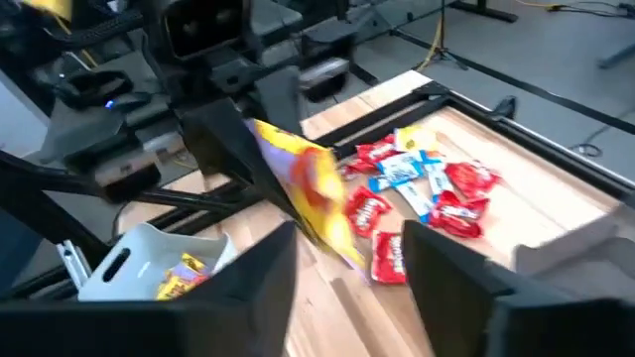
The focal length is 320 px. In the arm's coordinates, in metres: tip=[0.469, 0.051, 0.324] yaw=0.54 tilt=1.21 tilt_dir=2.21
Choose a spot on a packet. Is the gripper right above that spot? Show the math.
Packet: at (313, 193)
Going straight down, the gripper lands: below the image
Offset right in the image ≈ -0.017 m
Offset up in the image ≈ 0.029 m
Image right, in the arm's axes = (cos(yaw), sin(yaw)) = (cos(0.54), sin(0.54)) = (0.858, 0.514)
Image up, in the arm's axes = (-sin(yaw), cos(yaw)) = (-0.514, 0.858)
Move = offset right × image right + offset up × image up = -0.017 × (0.858, 0.514) + 0.029 × (-0.514, 0.858) = (-0.029, 0.016) m
Goal = tip + move = (0.469, 0.051) + (-0.029, 0.016) = (0.440, 0.067) m
Length of the move = √((-0.029)² + 0.016²) = 0.033 m
Lined up (within 0.02 m)? 0.033 ≥ 0.02, so no
